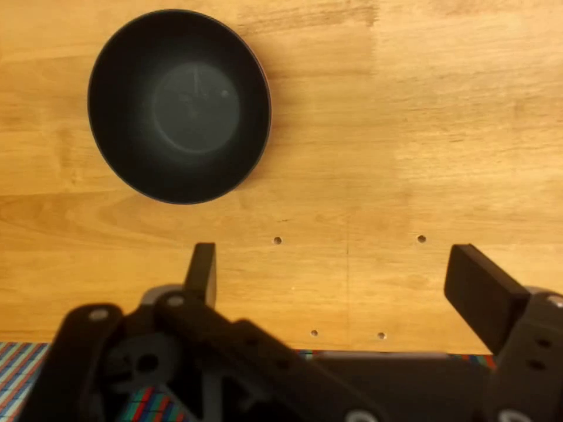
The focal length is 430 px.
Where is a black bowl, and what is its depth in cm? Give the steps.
Pixel: (179, 112)
Edge pixels: (88, 106), (270, 106)
Apparent span = 270 − 88 = 182 px
Physical span ≈ 17.8 cm
Depth = focal length × physical span / apparent span = 430 × 17.8 / 182 = 42.1 cm
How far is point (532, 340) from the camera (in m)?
0.092
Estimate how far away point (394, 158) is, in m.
0.455
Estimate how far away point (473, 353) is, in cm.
52.1
